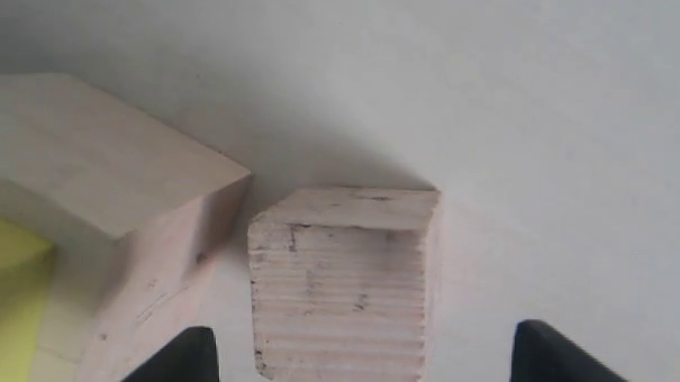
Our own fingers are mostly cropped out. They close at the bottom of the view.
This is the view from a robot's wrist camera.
the smallest pale cube sideways distance from gripper = left 5 mm
forward gap from the jaw tips along the approach axis to the smallest pale cube = 35 mm
vertical aim offset for the smallest pale cube, gripper frame = up 9 mm
